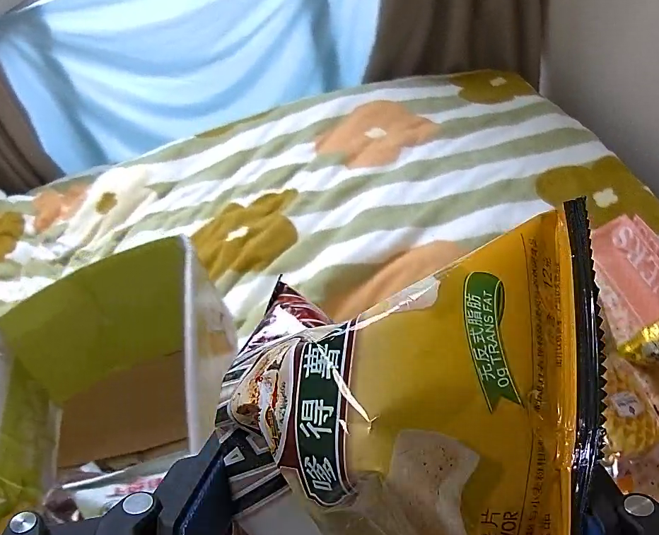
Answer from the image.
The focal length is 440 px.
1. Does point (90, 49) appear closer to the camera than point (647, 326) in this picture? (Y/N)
N
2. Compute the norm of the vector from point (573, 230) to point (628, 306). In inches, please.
14.2
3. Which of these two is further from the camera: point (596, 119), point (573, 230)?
point (596, 119)
